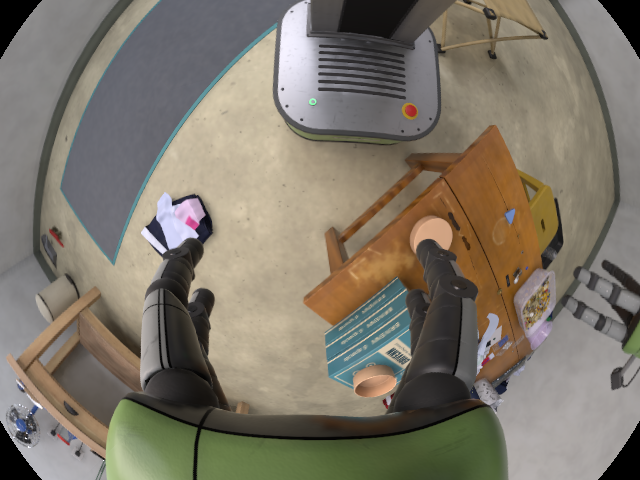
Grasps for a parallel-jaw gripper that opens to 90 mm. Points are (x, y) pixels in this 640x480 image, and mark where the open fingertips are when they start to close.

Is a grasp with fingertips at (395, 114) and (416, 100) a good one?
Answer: No

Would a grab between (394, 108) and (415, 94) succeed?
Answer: No

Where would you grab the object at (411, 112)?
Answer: [[405, 101], [416, 120]]

